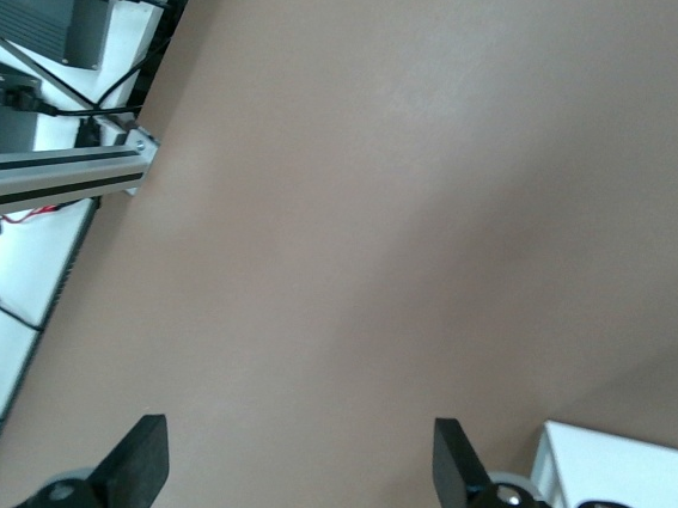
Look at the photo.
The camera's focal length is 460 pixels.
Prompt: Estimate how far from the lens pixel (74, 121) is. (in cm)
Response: 57.6 cm.

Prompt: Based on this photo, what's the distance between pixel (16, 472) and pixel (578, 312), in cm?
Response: 94.1 cm.

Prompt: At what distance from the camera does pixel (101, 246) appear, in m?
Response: 0.621 m.

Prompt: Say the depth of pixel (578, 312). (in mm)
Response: 488 mm.

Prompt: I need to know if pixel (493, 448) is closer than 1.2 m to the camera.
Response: Yes.

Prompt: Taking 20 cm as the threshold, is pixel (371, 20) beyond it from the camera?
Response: Yes.

